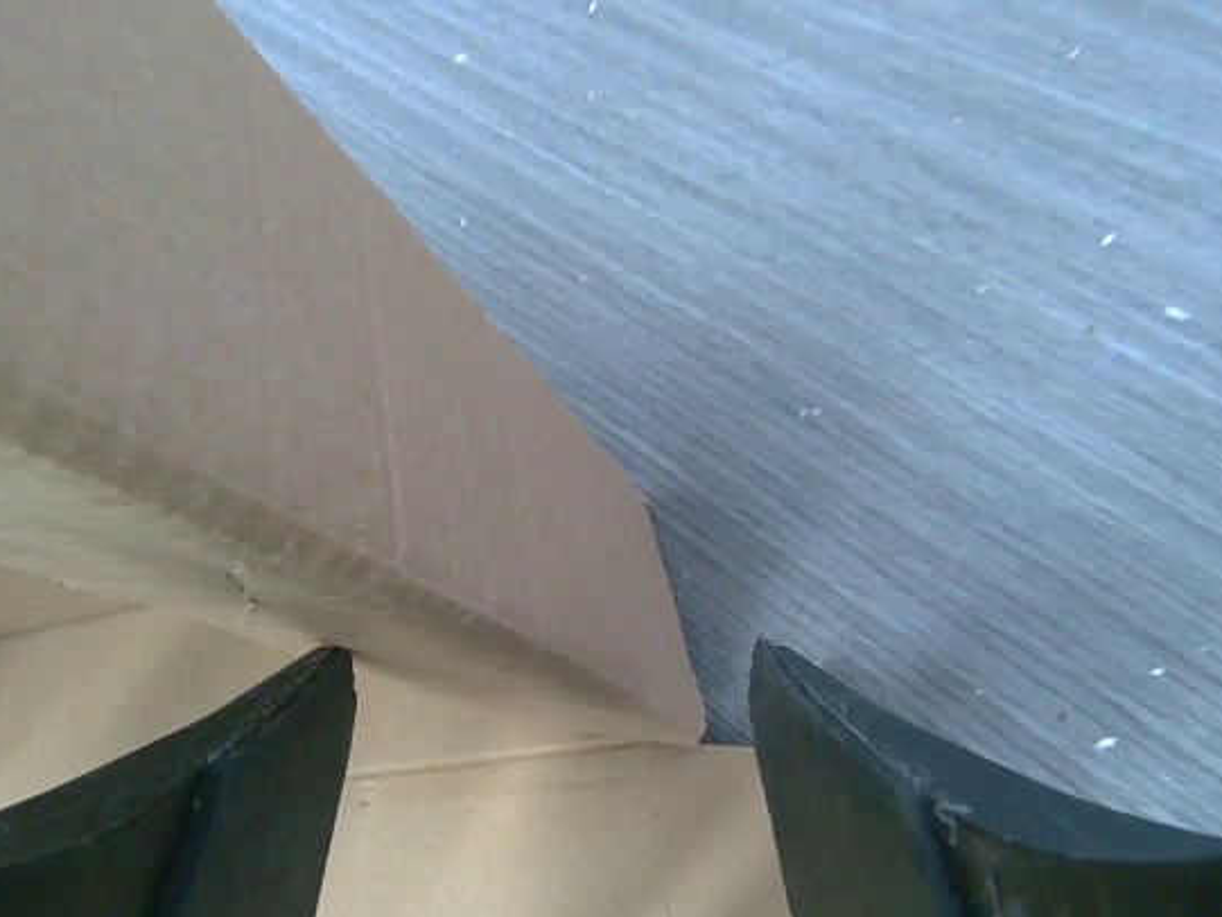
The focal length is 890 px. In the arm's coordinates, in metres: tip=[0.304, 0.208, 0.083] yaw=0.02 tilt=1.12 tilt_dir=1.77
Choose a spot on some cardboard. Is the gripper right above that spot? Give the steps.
Cardboard: pixel (166, 367)
Going straight down, the gripper lands at: (544, 658)
Gap right in the picture ≈ -0.001 m
Gap up in the picture ≈ 0.016 m
Picture right, in the arm's axes = (cos(yaw), sin(yaw)) = (cos(0.02), sin(0.02)) = (1.000, 0.020)
Picture up, in the arm's axes = (-sin(yaw), cos(yaw)) = (-0.020, 1.000)
Move = gap right * picture right + gap up * picture up = -0.001 * (1.000, 0.020) + 0.016 * (-0.020, 1.000) = (-0.001, 0.016) m
New position = tip + move = (0.304, 0.208) + (-0.001, 0.016) = (0.303, 0.224) m
Distance to move = sqrt((-0.001)^2 + 0.016^2) = 0.016 m
Lined up (within 0.02 m)? 0.016 < 0.02, so yes
